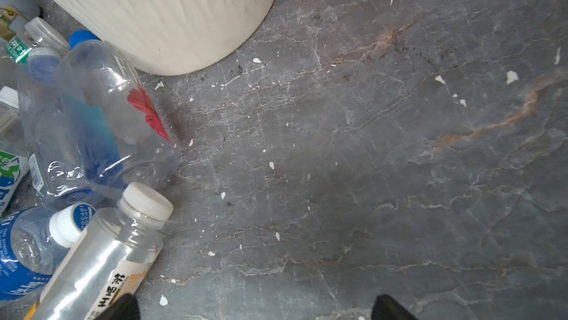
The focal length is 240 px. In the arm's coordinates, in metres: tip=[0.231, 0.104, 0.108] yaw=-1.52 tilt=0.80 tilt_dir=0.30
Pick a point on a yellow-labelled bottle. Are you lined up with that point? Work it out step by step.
Yellow-labelled bottle: at (92, 275)
Going straight down, the gripper lands at: (285, 276)
Offset right in the picture: about -0.126 m
Offset up in the picture: about 0.002 m
Picture right, in the arm's axes = (cos(yaw), sin(yaw)) = (cos(-1.52), sin(-1.52)) = (0.051, -0.999)
Picture up, in the arm's axes = (-sin(yaw), cos(yaw)) = (0.999, 0.051)
Move = offset right * picture right + offset up * picture up = -0.126 * (0.051, -0.999) + 0.002 * (0.999, 0.051) = (-0.004, 0.126) m
Target = tip + move = (0.231, 0.104) + (-0.004, 0.126) = (0.227, 0.230) m
Length of the move = sqrt((-0.004)^2 + 0.126^2) = 0.126 m
Lined up (within 0.02 m)? 0.126 >= 0.02, so no
